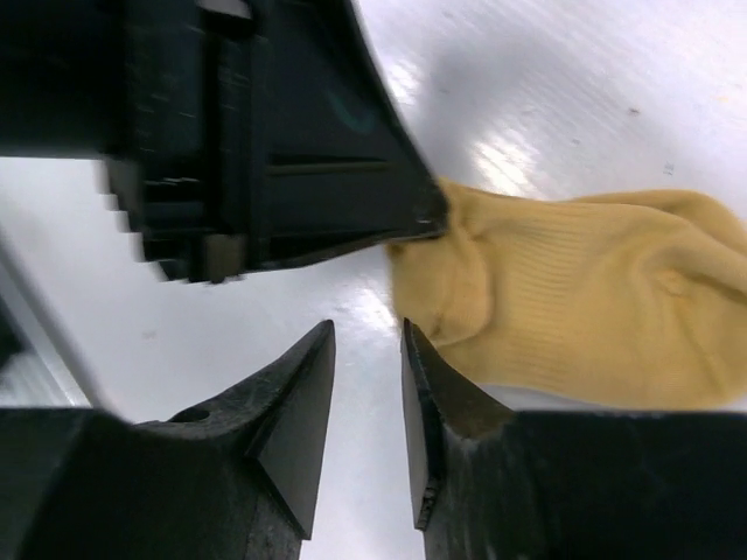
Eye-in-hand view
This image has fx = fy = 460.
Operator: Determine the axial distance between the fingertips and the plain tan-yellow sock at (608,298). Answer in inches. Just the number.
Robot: 0.8
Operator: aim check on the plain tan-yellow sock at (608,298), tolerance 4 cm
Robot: No.
